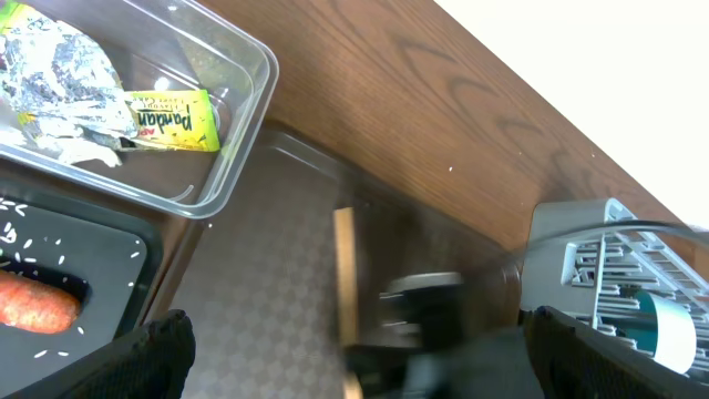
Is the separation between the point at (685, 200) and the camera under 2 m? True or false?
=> true
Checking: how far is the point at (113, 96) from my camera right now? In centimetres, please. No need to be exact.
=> about 26 cm
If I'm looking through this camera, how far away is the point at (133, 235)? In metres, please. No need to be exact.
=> about 0.28 m
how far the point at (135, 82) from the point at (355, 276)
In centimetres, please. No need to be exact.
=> about 26 cm
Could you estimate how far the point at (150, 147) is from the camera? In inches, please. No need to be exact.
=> about 11 in
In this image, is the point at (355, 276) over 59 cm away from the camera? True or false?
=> false
